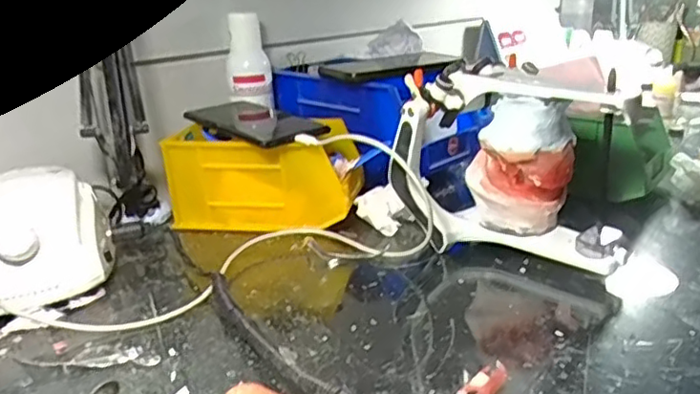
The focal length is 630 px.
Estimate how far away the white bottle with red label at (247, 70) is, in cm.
70.1
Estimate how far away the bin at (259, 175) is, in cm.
61.4
